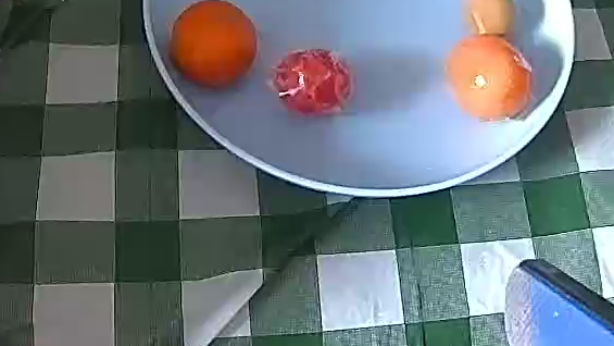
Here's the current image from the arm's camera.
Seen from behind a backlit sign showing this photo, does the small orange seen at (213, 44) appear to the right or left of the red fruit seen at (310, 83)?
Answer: right
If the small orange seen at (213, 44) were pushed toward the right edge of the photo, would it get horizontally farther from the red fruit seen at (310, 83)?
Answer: no
